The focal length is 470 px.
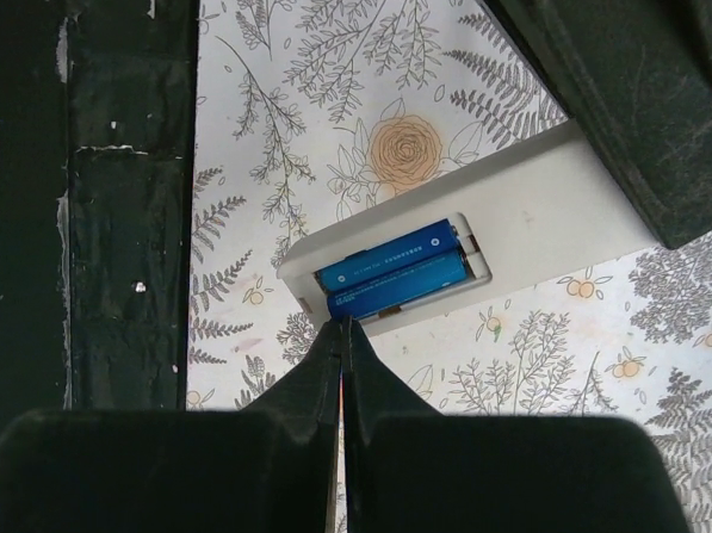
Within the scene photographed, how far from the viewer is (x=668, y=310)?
0.284m

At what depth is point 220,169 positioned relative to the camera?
0.253 m

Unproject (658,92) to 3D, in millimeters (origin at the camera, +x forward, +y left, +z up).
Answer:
(94, -61, 35)

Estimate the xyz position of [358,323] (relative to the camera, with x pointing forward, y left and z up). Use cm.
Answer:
(13.9, -0.1, -1.7)

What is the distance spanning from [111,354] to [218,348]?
0.064 meters

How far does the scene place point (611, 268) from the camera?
0.908 feet

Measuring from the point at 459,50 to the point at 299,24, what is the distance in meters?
0.085

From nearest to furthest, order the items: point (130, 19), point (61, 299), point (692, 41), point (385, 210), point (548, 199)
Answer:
point (692, 41), point (548, 199), point (385, 210), point (130, 19), point (61, 299)

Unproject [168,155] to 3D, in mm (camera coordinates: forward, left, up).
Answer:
(252, 102, 60)

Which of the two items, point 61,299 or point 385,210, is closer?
point 385,210

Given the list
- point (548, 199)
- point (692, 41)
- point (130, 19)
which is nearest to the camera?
point (692, 41)

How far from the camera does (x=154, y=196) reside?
256 millimetres

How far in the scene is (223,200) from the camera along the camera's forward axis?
25.6cm

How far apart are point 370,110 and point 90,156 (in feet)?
0.503

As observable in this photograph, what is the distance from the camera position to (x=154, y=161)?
0.252 metres

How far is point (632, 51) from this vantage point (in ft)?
0.298

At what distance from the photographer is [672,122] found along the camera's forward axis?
97 millimetres

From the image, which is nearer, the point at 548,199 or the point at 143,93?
the point at 548,199

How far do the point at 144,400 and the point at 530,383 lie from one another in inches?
9.23

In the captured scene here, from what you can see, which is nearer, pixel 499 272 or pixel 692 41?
pixel 692 41

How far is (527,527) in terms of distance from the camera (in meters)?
0.030

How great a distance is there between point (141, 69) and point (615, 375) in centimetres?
32.6

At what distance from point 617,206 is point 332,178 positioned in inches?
6.55
